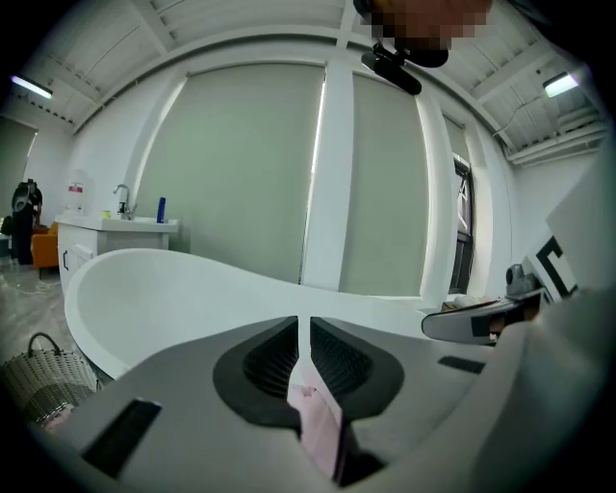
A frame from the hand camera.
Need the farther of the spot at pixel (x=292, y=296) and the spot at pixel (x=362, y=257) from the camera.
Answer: the spot at pixel (x=362, y=257)
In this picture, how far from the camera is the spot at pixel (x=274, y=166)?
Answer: approximately 89.6 centimetres
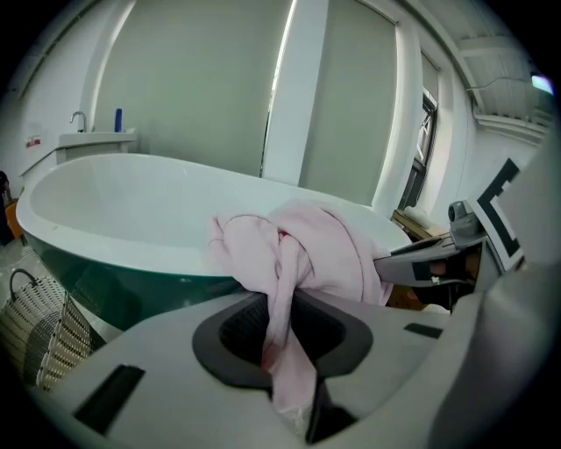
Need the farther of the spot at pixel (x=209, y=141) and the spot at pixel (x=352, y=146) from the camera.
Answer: the spot at pixel (x=352, y=146)
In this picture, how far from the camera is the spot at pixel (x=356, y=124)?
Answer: approximately 74.1 centimetres
